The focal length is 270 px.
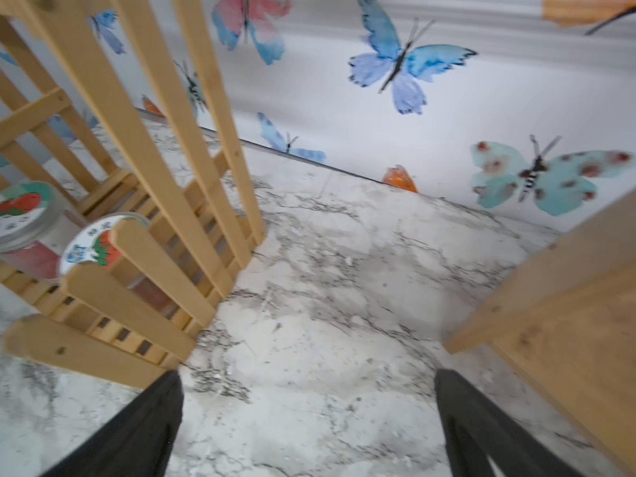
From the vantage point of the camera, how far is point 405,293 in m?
0.324

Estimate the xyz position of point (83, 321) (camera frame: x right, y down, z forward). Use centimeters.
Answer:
(-15.8, 5.2, 17.0)

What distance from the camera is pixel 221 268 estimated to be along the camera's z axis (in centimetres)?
29.3

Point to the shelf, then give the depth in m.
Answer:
(150, 173), 0.181 m

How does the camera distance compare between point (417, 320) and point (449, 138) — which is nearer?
point (417, 320)

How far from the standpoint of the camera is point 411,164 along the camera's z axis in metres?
0.404

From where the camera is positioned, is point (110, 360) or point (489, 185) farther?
point (489, 185)

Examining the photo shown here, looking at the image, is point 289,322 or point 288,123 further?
point 288,123

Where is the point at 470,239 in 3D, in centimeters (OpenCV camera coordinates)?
(20.1, 0.1, 36.7)

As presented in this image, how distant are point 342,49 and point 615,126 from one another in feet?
0.981

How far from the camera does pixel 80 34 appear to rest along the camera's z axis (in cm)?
12.0

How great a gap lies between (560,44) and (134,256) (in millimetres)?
412

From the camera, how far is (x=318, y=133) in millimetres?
434

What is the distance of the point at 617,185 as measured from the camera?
1.049 ft

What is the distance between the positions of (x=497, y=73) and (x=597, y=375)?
274 mm

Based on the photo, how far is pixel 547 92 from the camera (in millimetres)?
291

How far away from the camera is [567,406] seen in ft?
0.655

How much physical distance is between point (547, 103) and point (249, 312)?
1.275 feet
